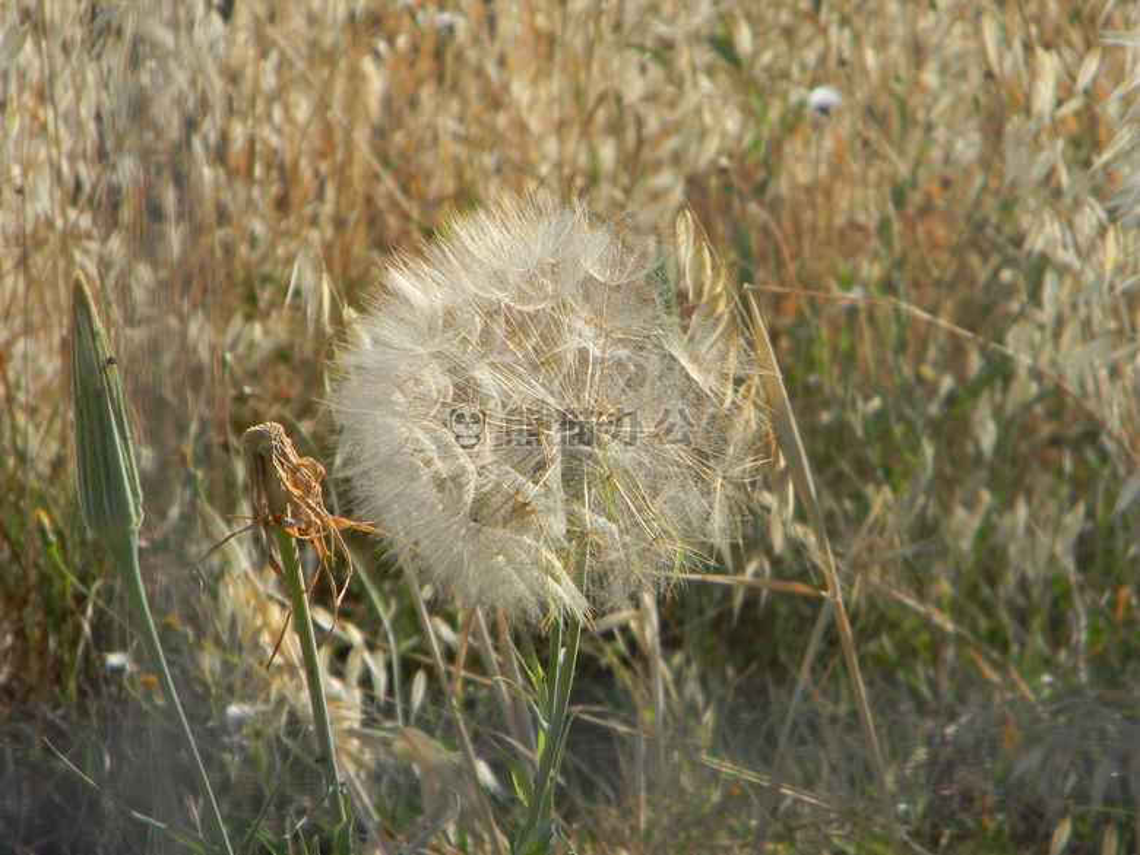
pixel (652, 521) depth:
0.294 meters
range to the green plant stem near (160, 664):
0.246 meters
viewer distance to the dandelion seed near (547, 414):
0.306 meters
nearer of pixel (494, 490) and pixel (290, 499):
Pixel (290, 499)
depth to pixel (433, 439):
0.300 meters
